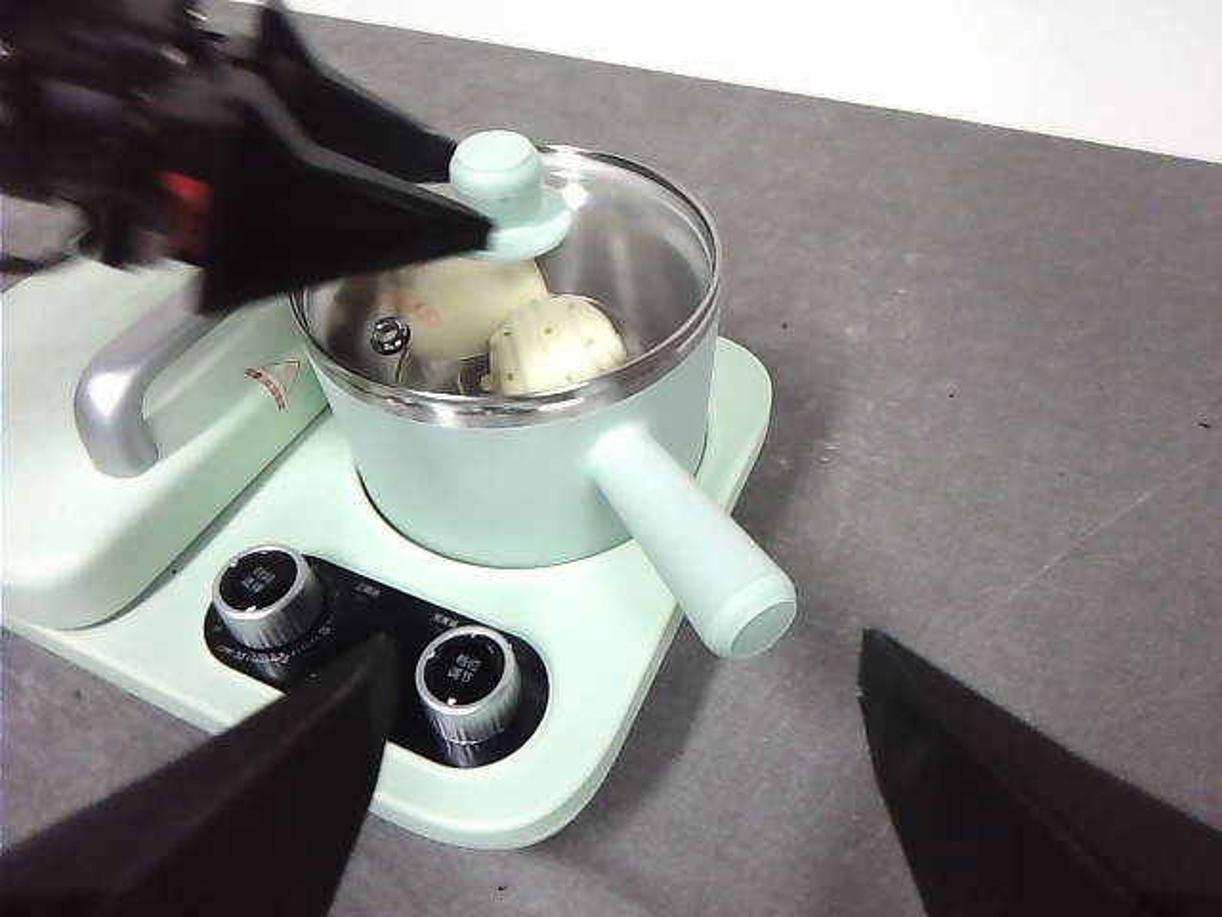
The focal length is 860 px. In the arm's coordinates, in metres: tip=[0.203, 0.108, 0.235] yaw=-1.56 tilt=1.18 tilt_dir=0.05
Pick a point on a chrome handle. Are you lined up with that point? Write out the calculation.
Chrome handle: at (111, 386)
Going straight down, the gripper lands: below the image
Gap right in the image: about -0.190 m
Gap up in the image: about 0.169 m
Image right, in the arm's axes = (cos(yaw), sin(yaw)) = (cos(-1.56), sin(-1.56)) = (0.011, -1.000)
Image up, in the arm's axes = (-sin(yaw), cos(yaw)) = (1.000, 0.011)
Move = gap right * image right + gap up * image up = -0.190 * (0.011, -1.000) + 0.169 * (1.000, 0.011) = (0.167, 0.192) m
Target = tip + move = (0.203, 0.108) + (0.167, 0.192) = (0.370, 0.300) m
Distance to move = sqrt(0.167^2 + 0.192^2) = 0.254 m
Lined up (within 0.02 m)? 0.254 >= 0.02, so no
